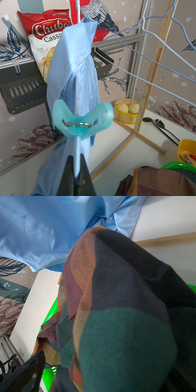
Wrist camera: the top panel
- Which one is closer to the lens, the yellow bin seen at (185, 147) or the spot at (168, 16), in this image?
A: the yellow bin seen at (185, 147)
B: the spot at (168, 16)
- B
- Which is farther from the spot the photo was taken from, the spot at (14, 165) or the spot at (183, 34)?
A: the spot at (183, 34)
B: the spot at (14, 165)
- A
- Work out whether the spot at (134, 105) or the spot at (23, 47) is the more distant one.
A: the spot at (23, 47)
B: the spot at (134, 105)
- B
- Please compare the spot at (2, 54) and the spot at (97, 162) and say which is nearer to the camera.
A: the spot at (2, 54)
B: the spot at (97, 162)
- A
